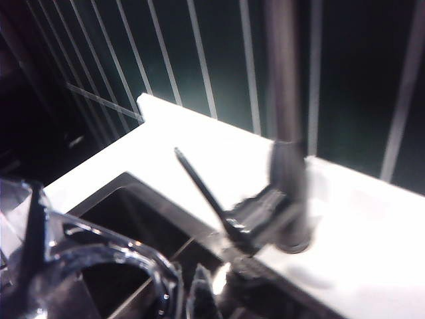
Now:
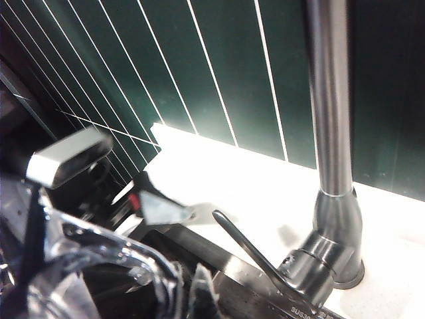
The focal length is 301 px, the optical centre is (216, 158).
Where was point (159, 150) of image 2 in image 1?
[142, 121]
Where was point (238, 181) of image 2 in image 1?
[213, 155]
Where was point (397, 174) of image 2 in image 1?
[351, 147]
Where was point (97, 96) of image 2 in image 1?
[92, 64]
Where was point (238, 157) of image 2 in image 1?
[215, 129]
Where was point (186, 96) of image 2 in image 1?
[173, 64]
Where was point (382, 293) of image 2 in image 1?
[326, 260]
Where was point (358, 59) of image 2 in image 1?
[323, 26]
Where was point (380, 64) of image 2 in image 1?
[340, 32]
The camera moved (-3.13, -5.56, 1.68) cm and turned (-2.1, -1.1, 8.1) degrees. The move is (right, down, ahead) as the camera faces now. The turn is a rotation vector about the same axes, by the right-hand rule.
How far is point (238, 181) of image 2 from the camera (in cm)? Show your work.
In image 1: (213, 155)
Lens distortion: small
With the camera's turn undone = (213, 155) rotated by (2.1, 1.1, -8.1) degrees = (218, 144)
Shift in y = 144 - 181 = -37 px
Pixels from centre = 144 - 158 = -14 px
Depth = (focal length * move down - pixels from centre * move ahead) / shift = (301 * (-5.56) - (-14) * 1.68) / (-37) = (-1673.56 - (-23.52)) / (-37) = -1650.04 / (-37) = 44.6 cm
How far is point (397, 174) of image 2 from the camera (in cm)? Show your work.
In image 1: (351, 147)
Lens distortion: small
With the camera's turn undone = (351, 147) rotated by (2.1, 1.1, -8.1) degrees = (355, 116)
Shift in y = 116 - 174 = -58 px
Pixels from centre = 116 - 158 = -42 px
Depth = (focal length * move down - pixels from centre * move ahead) / shift = (301 * (-5.56) - (-42) * 1.68) / (-58) = (-1673.56 - (-70.56)) / (-58) = -1603 / (-58) = 27.6 cm
